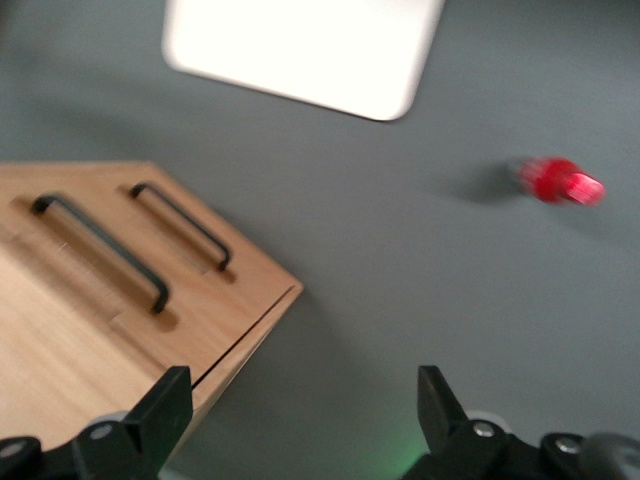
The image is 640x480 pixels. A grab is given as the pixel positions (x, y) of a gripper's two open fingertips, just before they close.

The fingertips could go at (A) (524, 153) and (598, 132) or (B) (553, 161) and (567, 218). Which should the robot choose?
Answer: B

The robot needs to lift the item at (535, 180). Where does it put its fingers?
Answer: [[556, 155], [574, 220]]

